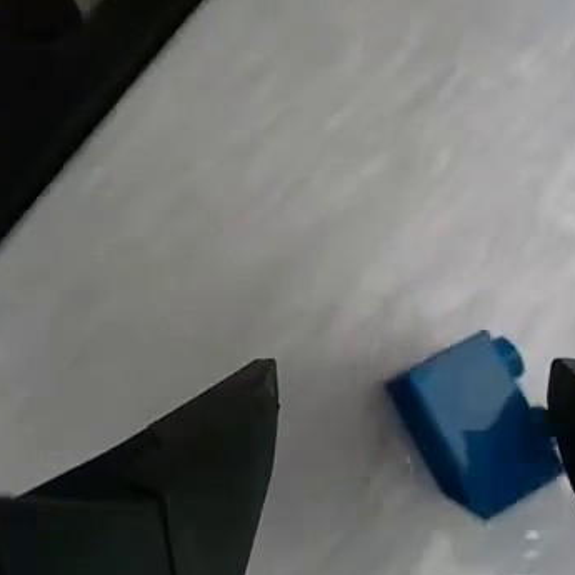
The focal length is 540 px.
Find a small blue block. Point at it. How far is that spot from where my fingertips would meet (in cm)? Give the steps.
Where the fingertips would meet: pixel (409, 391), depth ≈ 10.9 cm
Small blue block: pixel (480, 434), depth ≈ 10.1 cm
Forward = object depth - fingertip depth = 10.1 - 10.9 = -0.8 cm
Right of the fingertips ≈ 1.3 cm
Down from the fingertips ≈ 0.7 cm
Total distance = √(forward² + right² + down²) = √((-0.8)² + 1.3² + 0.7²) = 1.7 cm
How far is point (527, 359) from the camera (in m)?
0.138
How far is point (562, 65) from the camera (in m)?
0.157
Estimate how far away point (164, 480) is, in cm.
6.1
